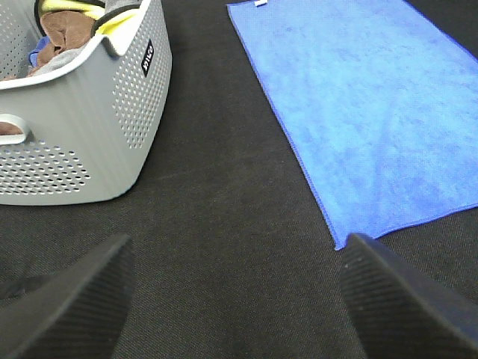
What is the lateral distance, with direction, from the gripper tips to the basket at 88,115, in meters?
Just about 0.138 m left.
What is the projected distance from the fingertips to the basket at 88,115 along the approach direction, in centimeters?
24.6 cm.
